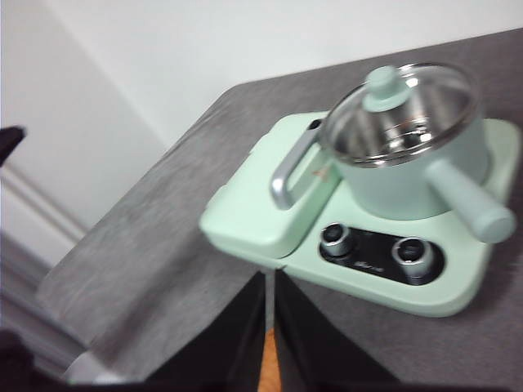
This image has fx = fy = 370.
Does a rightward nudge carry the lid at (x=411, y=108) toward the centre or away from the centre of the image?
away from the centre
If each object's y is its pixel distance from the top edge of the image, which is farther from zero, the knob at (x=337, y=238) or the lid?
the knob
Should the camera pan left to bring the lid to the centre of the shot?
no
